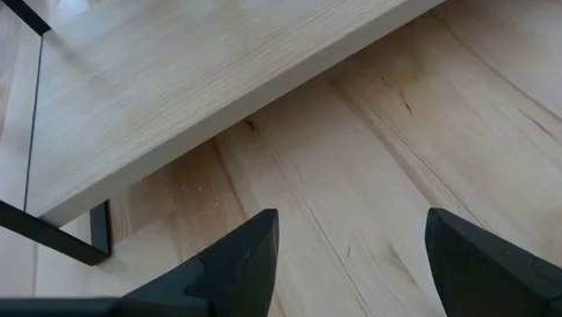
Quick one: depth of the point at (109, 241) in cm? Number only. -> 22.3
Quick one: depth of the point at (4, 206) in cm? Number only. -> 17.7
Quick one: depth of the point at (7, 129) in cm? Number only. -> 35.0
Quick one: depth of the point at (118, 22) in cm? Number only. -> 28.6
